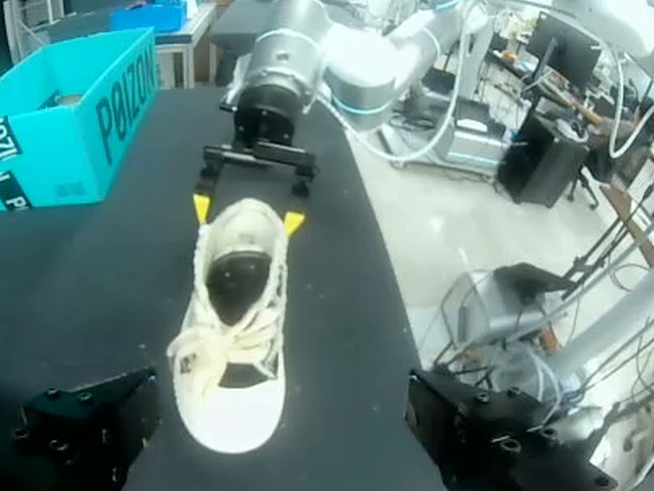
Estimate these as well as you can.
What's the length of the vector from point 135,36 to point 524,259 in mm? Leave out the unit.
1950

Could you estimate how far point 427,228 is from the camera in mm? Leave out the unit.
1650

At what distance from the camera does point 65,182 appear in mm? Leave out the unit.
360

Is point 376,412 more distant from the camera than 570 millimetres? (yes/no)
no

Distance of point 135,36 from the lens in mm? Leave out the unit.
544

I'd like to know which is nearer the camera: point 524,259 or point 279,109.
point 279,109

